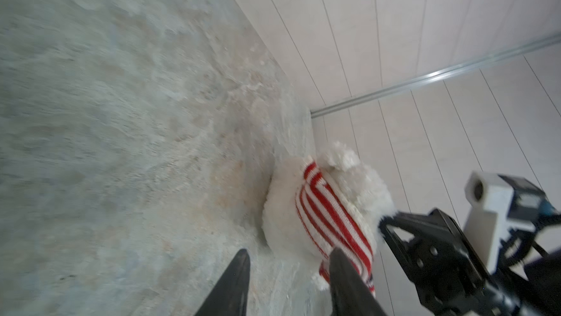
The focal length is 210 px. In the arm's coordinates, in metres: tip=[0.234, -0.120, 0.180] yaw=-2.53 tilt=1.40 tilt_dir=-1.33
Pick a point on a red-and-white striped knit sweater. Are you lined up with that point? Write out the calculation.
Red-and-white striped knit sweater: pixel (332, 228)
Spot straight below the gripper: (65, 290)
Gap right in the image ≈ 0.154 m
Gap up in the image ≈ 0.061 m
Image right, in the arm's axes = (cos(yaw), sin(yaw)) = (cos(-2.53), sin(-2.53)) = (-0.819, -0.574)
Image up, in the arm's axes = (-sin(yaw), cos(yaw)) = (0.574, -0.819)
Move = gap right × image right + gap up × image up = 0.154 × (-0.819, -0.574) + 0.061 × (0.574, -0.819) = (-0.091, -0.138) m
Target = tip + move = (0.234, -0.120) + (-0.091, -0.138) = (0.143, -0.258) m
Distance to move = √((-0.091)² + (-0.138)²) = 0.165 m
Lined up (within 0.02 m)? 0.165 ≥ 0.02, so no
